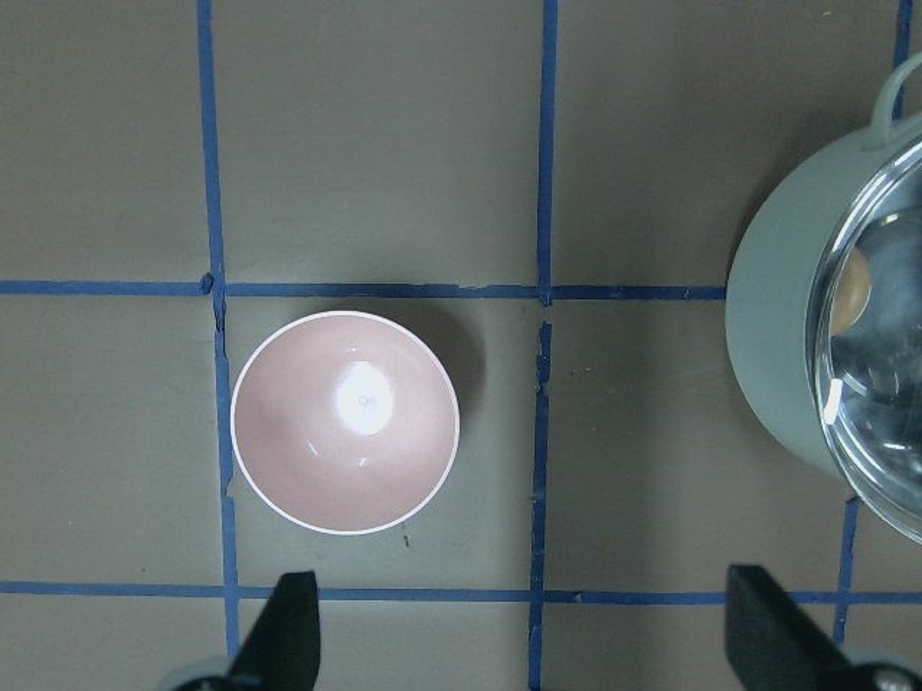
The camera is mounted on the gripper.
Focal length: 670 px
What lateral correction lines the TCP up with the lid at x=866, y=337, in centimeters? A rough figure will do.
26 right

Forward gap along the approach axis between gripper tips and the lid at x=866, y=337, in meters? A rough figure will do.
0.29

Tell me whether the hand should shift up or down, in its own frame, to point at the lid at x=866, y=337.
up

